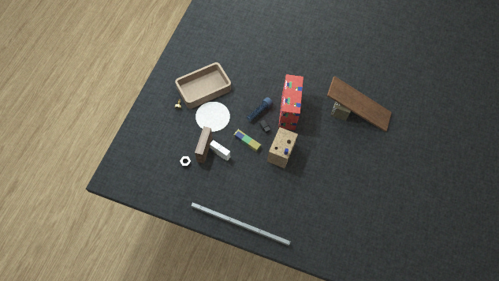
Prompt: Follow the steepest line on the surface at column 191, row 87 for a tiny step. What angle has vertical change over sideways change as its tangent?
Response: 0°

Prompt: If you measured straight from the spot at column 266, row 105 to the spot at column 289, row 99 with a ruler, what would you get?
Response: 0.10 m

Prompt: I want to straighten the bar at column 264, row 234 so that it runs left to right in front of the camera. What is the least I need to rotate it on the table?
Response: 22°

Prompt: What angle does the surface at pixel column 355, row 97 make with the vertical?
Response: 69°

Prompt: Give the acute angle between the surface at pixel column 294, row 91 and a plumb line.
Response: 90°

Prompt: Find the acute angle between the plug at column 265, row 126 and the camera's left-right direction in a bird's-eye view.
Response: 62°

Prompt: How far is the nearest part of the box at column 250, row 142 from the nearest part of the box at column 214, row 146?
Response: 0.06 m

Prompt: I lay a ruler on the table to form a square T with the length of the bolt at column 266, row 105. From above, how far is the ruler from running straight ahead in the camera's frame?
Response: 45°

